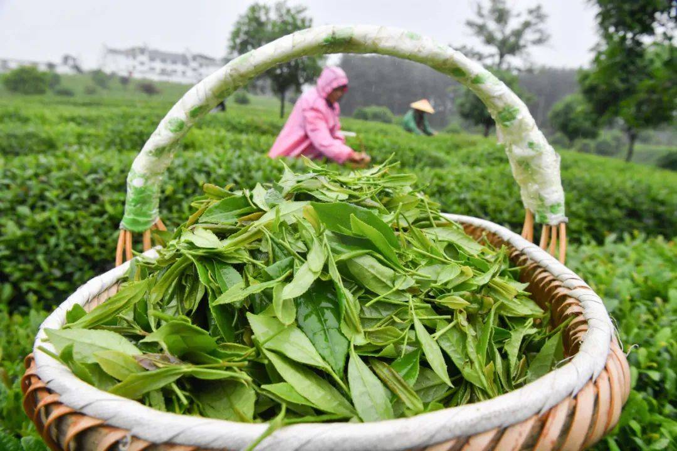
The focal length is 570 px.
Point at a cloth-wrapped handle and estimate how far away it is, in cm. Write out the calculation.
Position in the image: (354, 39)
Endpoints: (164, 116), (526, 113)
Size in the image = √((526 - 164)² + (116 - 113)²) = 362 px
Actual size ≈ 29.2 cm
Depth = focal length · actual size / size in the image = 570 · 29.2 / 362 = 46.0 cm
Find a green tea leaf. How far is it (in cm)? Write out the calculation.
Position in the image: (89, 342)
Endpoints: (47, 337), (141, 351)
Size in the image = √((141 - 47)² + (351 - 337)²) = 95 px
Actual size ≈ 5.7 cm
Depth = focal length · actual size / size in the image = 570 · 5.7 / 95 = 34.2 cm
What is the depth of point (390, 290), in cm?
36.5
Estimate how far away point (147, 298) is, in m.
0.381
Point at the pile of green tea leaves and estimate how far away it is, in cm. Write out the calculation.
Position in the image: (314, 307)
Endpoints: (47, 331), (534, 303)
Size in the image = √((534 - 47)² + (331 - 303)²) = 488 px
Actual size ≈ 31.7 cm
Depth = focal length · actual size / size in the image = 570 · 31.7 / 488 = 37.0 cm
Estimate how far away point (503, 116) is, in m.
0.467
